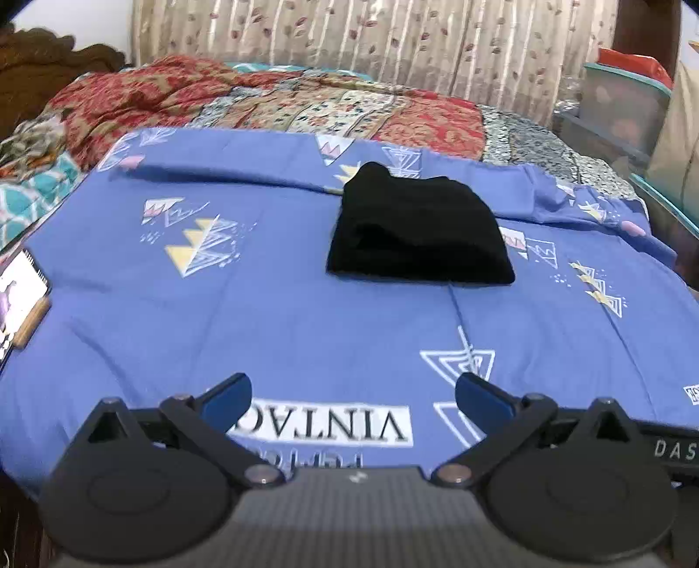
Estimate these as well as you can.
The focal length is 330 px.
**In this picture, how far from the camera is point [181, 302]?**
It's roughly 31 cm from the lens.

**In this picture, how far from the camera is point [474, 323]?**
It's roughly 34 cm from the lens.

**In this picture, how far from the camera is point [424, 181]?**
It's roughly 47 cm from the lens.

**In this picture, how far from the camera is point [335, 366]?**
It's roughly 28 cm from the lens.

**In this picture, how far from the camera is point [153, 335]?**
It's roughly 27 cm from the lens.

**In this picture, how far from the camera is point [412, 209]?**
It's roughly 38 cm from the lens.

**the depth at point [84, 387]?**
21 cm.

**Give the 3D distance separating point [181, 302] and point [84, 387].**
14 cm or so.

